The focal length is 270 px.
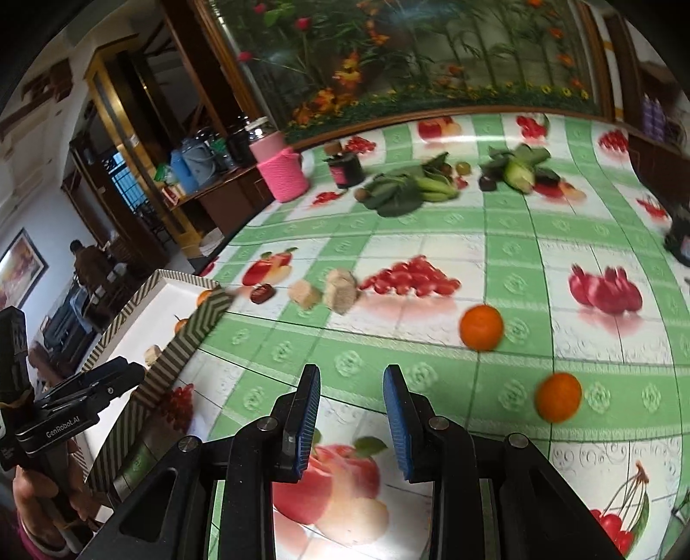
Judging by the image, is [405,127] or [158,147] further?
[158,147]

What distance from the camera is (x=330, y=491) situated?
14.0 cm

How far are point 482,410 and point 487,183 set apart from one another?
30.3cm

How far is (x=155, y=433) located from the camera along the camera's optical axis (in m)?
0.217

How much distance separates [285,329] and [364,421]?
12.8cm

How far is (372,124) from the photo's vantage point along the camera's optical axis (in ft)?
3.271

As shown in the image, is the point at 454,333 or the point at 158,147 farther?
the point at 158,147

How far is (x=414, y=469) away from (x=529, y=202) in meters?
0.345

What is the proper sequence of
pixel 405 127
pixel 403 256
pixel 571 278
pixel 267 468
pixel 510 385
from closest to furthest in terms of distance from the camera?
pixel 267 468 → pixel 510 385 → pixel 571 278 → pixel 403 256 → pixel 405 127

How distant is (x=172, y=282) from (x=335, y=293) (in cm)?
35.5

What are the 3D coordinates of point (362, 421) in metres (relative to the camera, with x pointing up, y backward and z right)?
(-0.078, -0.169, 0.011)

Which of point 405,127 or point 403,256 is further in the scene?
point 405,127

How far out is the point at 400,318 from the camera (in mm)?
219

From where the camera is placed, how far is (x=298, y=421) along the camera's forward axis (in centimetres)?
7.9

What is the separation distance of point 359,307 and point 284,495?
171mm

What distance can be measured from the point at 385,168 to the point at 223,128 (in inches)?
53.11

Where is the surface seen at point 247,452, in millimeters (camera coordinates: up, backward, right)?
(-41, -63, -28)

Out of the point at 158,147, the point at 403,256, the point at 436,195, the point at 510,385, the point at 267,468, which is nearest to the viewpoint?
the point at 267,468

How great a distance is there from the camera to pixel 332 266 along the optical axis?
11.83 inches

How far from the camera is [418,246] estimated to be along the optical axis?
0.274 m

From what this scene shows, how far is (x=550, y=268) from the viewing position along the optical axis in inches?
7.62

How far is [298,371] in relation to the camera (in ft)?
0.715

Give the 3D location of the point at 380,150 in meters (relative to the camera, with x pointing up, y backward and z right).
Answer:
(0.342, -0.507, 0.073)
